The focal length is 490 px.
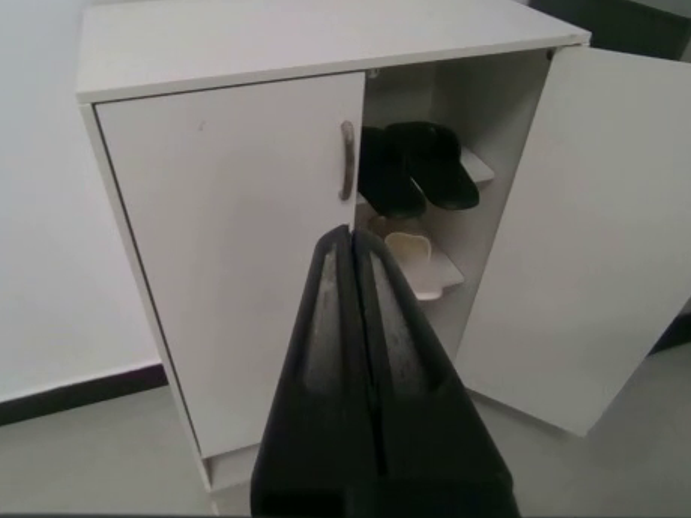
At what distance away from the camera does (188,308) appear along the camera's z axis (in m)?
0.541

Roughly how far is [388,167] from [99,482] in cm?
76.3

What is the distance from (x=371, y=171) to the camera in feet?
2.141

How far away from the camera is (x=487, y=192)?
714mm

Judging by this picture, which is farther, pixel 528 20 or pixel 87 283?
pixel 87 283

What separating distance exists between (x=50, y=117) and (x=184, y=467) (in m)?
0.648

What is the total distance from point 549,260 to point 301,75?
17.08 inches

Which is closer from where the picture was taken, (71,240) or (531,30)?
(531,30)

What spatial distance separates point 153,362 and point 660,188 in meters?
0.881

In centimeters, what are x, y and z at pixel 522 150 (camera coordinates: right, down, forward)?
(21.4, -13.3, 62.3)

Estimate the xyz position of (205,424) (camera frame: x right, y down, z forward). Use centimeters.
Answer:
(-20.6, 24.0, 70.2)

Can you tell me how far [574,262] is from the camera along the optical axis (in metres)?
0.666

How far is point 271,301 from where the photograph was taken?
590 millimetres

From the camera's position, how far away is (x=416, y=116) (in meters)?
0.827

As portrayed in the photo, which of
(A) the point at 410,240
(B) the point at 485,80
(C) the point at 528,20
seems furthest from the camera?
(A) the point at 410,240

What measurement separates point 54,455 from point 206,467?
1.073 feet

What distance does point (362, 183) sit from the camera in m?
0.635

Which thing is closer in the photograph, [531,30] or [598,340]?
[531,30]

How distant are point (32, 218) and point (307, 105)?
49.8cm

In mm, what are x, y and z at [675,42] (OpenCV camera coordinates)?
(375, -247, 591)

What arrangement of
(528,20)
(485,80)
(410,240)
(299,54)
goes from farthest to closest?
1. (410,240)
2. (485,80)
3. (528,20)
4. (299,54)

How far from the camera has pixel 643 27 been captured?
2.034 ft

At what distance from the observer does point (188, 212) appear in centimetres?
46.3
